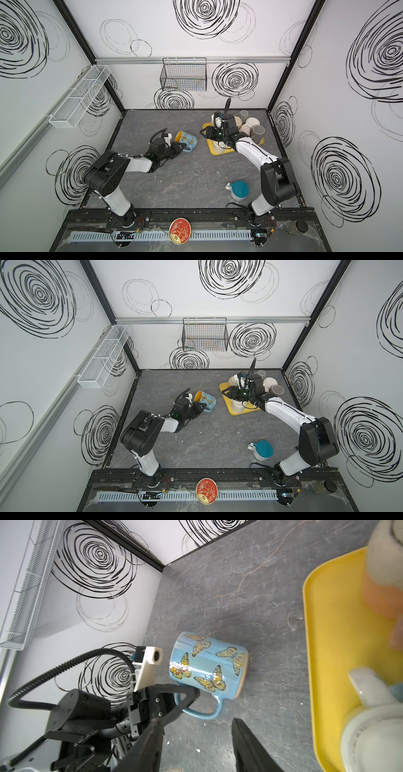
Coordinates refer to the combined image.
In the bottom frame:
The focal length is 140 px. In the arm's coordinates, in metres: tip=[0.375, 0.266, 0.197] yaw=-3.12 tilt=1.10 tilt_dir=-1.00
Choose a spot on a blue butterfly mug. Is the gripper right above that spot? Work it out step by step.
Blue butterfly mug: at (207, 668)
Where the gripper would land: (282, 714)
Gap right in the picture ~ -0.050 m
Gap up in the picture ~ 0.058 m
Picture right, in the arm's axes = (cos(yaw), sin(yaw)) = (cos(-3.12), sin(-3.12)) = (-1.000, -0.022)
Picture up, in the arm's axes = (-sin(yaw), cos(yaw)) = (0.022, -1.000)
Move = gap right * picture right + gap up * picture up = -0.050 * (-1.000, -0.022) + 0.058 * (0.022, -1.000) = (0.051, -0.057) m
Target = tip + move = (0.375, 0.266) + (0.051, -0.057) = (0.426, 0.209) m
Length of the move = sqrt(0.051**2 + (-0.057)**2) = 0.076 m
Lined up (within 0.02 m)? 0.076 >= 0.02, so no
